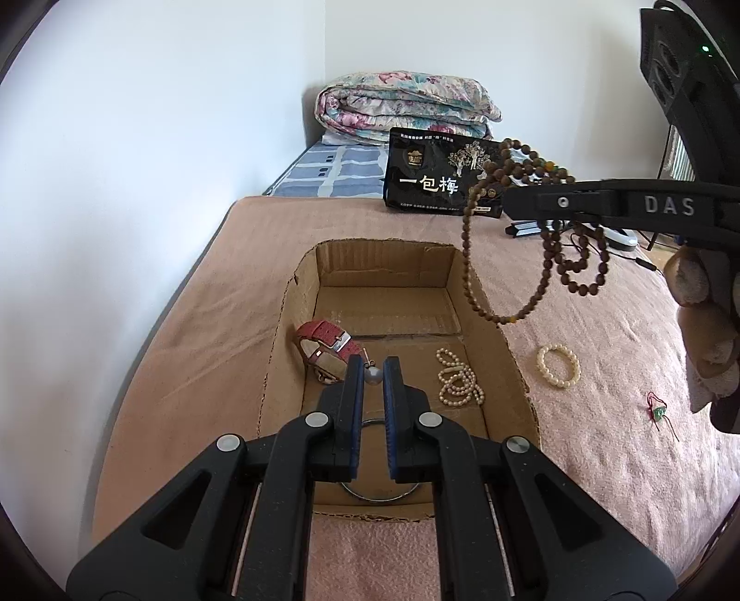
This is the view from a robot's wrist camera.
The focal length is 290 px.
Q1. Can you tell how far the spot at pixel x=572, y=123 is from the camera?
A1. Approx. 122.9 centimeters

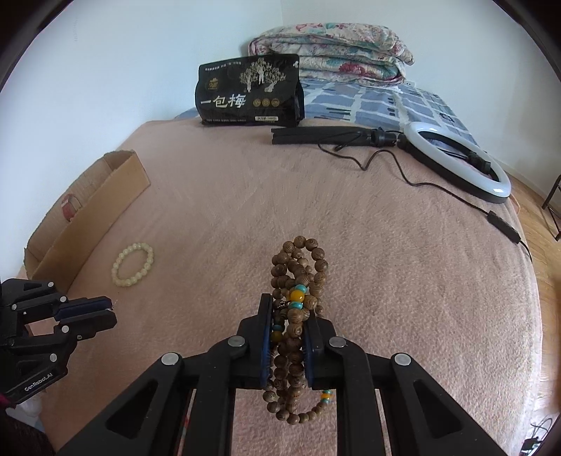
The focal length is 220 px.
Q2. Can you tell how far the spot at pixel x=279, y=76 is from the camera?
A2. Approx. 31.3 centimeters

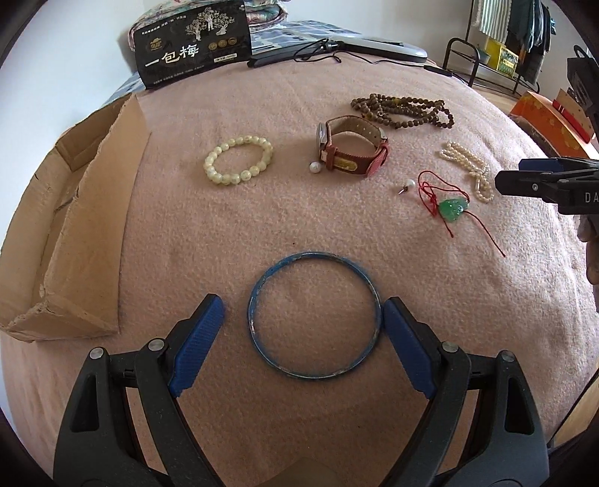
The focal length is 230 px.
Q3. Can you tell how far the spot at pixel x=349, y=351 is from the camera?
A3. Approx. 10.2 centimeters

